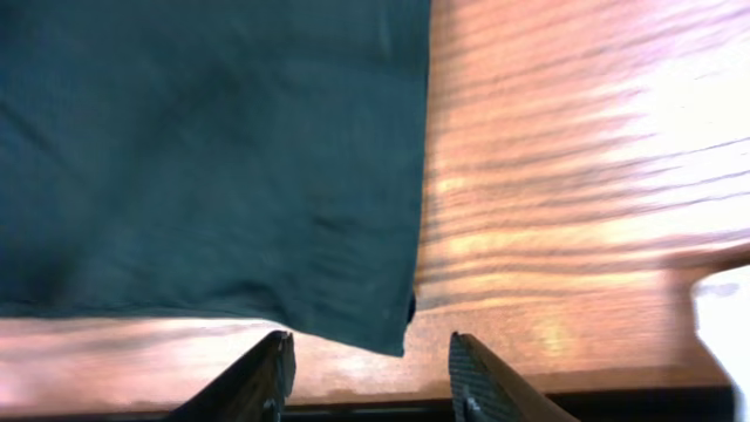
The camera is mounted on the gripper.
**Please find the distance between the black cloth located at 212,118 and the gripper's fingertips.
A) 0.115 metres
B) 0.243 metres**
A) 0.115 metres

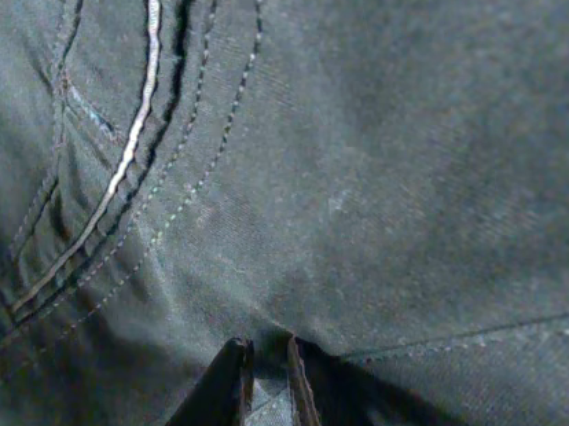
**Please find the distance between the black cloth located at 417,191 and the gripper's fingertips.
A) 0.072 metres
B) 0.111 metres
C) 0.047 metres
D) 0.169 metres**
C) 0.047 metres

